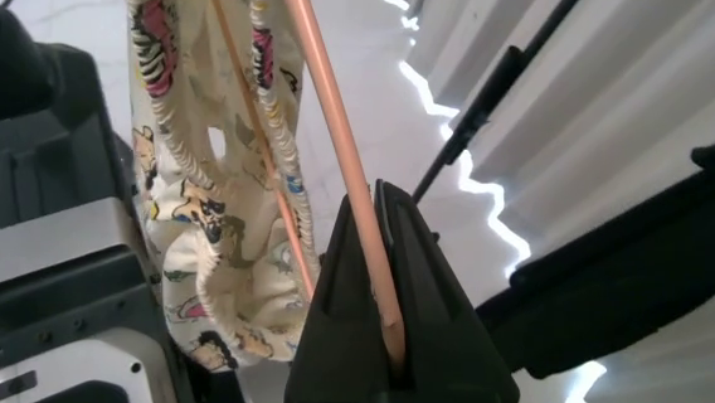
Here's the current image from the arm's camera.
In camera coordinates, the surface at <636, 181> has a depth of 100 cm.
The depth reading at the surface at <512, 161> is 135 cm.
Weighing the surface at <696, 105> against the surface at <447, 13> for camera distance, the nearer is the surface at <696, 105>.
